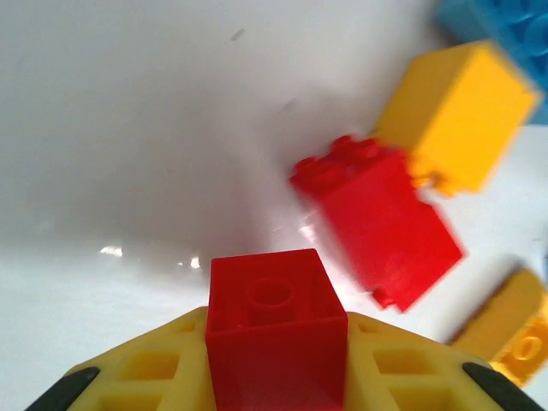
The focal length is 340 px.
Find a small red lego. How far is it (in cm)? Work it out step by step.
Position in the image: (276, 321)
Endpoints: (206, 330), (347, 330)
Span in pixels = 347 - 206 = 141 px
Physical span ≈ 3.1 cm
Depth = focal length · physical span / span in pixels = 340 · 3.1 / 141 = 7.5 cm
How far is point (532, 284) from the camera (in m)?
0.163
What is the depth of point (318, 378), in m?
0.079
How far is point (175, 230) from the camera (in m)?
0.122
